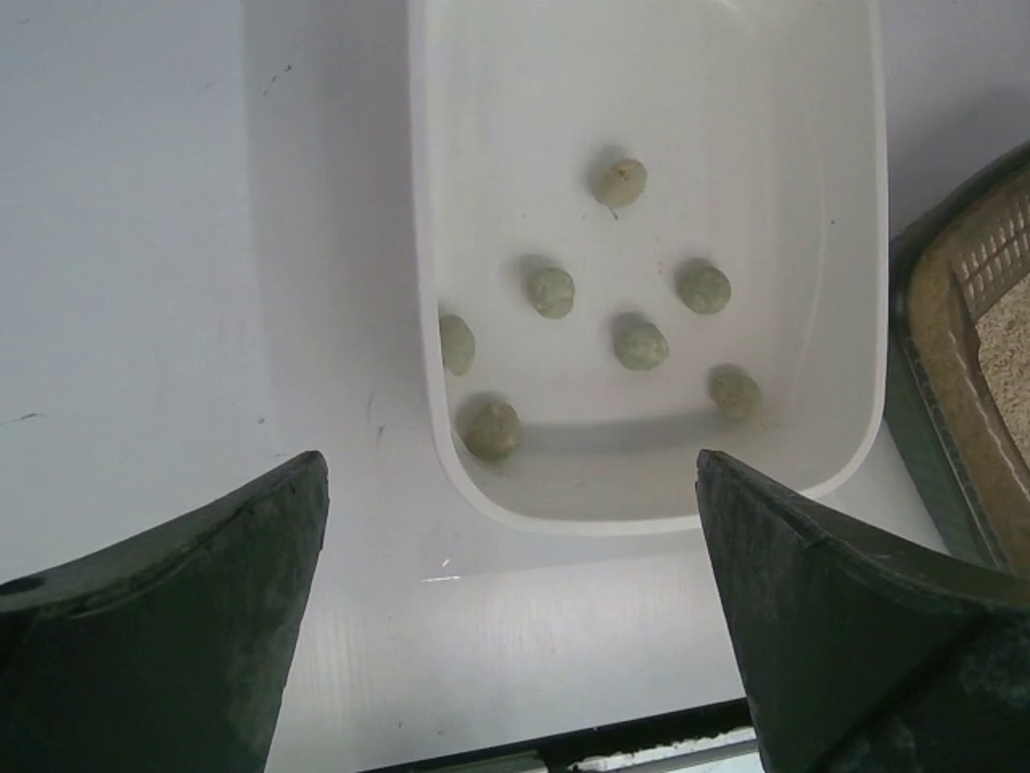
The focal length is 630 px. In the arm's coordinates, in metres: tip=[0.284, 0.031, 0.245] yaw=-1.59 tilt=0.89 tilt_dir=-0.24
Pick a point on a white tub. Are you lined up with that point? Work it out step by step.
White tub: pixel (745, 103)
Spot straight below the gripper: (429, 422)
Offset right in the picture ≈ 0.227 m
Offset up in the picture ≈ 0.208 m
Picture right, in the arm's axes = (cos(yaw), sin(yaw)) = (cos(-1.59), sin(-1.59)) = (-0.019, -1.000)
Picture up, in the arm's axes = (-sin(yaw), cos(yaw)) = (1.000, -0.019)
Move = offset right × picture right + offset up × picture up = 0.227 × (-0.019, -1.000) + 0.208 × (1.000, -0.019) = (0.204, -0.231) m
Goal = tip + move = (0.284, 0.031) + (0.204, -0.231) = (0.488, -0.200) m
Length of the move = √(0.204² + (-0.231)²) = 0.308 m
Lined up (within 0.02 m)? 0.308 ≥ 0.02, so no
